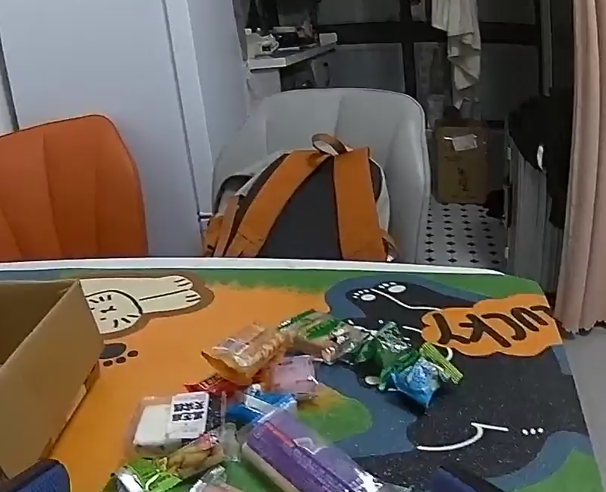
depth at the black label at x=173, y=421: 0.4 m
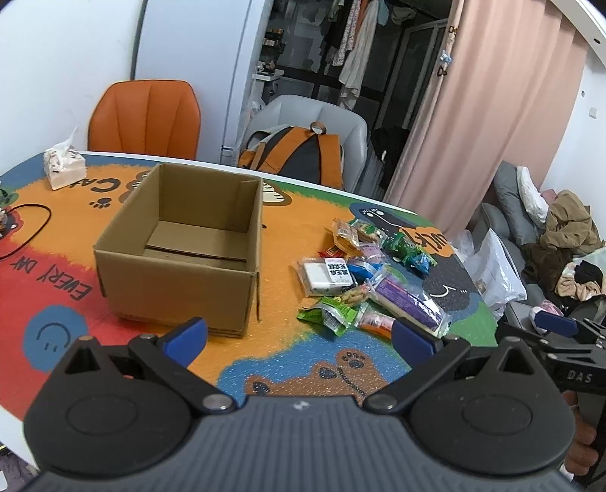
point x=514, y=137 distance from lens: 1.5 m
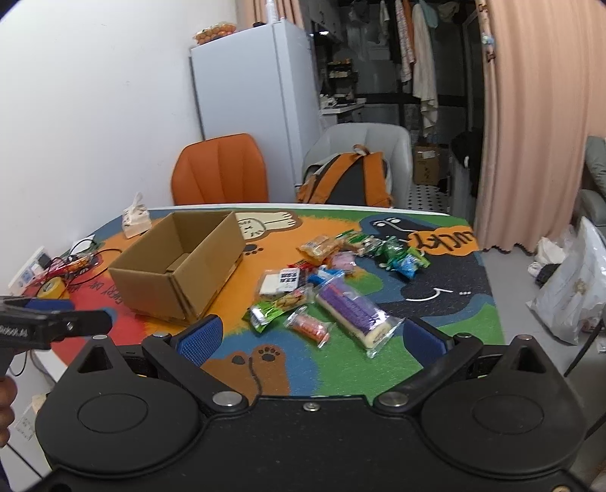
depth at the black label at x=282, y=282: 0.4 m
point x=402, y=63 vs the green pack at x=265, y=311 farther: Point x=402, y=63
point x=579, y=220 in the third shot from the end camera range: 1.6 m
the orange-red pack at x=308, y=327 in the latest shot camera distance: 0.3 m
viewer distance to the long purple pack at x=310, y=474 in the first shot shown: 0.3 m
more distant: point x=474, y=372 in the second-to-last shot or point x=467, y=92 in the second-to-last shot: Point x=467, y=92 in the second-to-last shot
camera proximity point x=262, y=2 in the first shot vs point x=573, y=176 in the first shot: Point x=573, y=176 in the first shot
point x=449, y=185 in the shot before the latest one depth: 1.7 m
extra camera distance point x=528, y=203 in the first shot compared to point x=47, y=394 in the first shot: 1.4 m
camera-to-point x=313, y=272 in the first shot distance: 0.7 m
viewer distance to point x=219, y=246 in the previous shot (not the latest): 0.4 m
